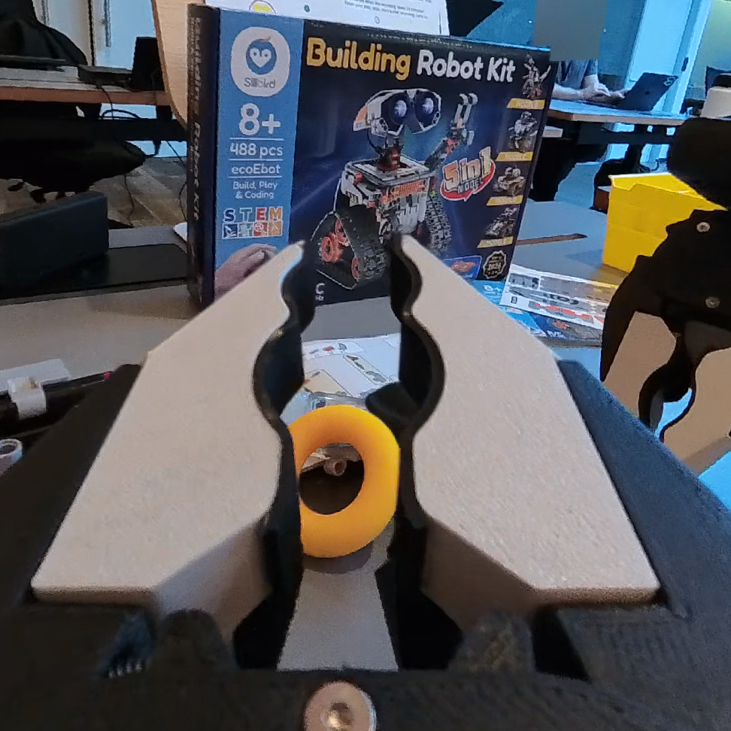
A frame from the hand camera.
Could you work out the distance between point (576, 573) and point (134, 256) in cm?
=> 58.4
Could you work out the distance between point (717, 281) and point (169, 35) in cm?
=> 41.7
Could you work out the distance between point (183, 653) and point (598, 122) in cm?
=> 284.7
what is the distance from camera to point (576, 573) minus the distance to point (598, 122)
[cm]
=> -242.4
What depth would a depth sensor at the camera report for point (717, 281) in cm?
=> 29.1
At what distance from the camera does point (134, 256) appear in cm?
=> 57.9
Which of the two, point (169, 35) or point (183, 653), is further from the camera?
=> point (169, 35)
